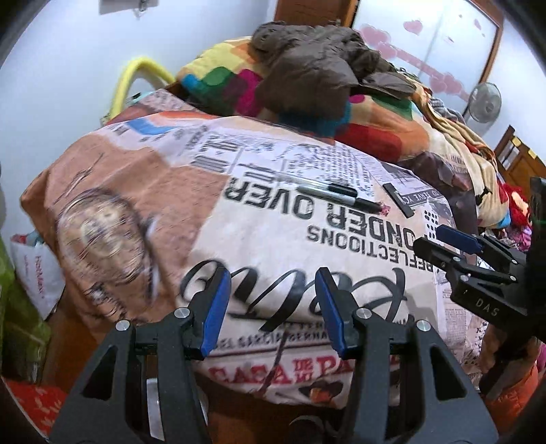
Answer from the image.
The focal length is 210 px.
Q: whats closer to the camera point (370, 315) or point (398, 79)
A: point (370, 315)
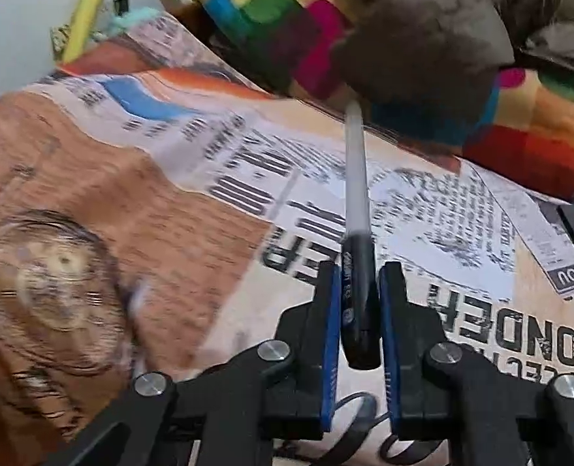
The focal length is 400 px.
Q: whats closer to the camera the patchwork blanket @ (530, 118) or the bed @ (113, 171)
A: bed
